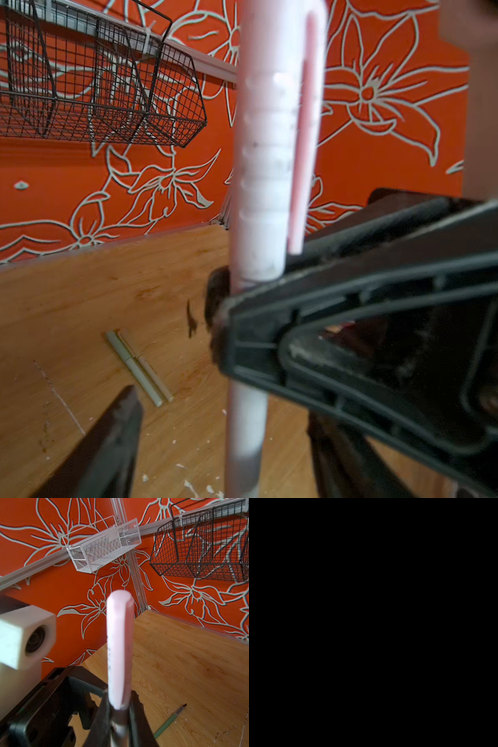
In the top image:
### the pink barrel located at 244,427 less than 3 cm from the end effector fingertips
Yes

